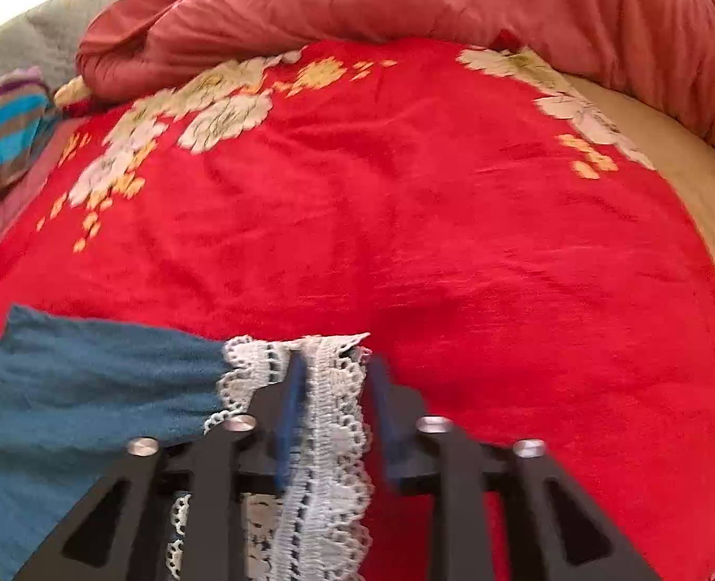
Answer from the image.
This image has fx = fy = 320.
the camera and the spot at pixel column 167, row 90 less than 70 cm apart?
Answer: Yes.
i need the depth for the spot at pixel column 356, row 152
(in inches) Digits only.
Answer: 8.3
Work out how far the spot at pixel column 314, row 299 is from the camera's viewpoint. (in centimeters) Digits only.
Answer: 14.4
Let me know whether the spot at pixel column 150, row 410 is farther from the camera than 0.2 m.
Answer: No.
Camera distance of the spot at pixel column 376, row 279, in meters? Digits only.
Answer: 0.142
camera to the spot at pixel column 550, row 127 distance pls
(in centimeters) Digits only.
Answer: 19.0
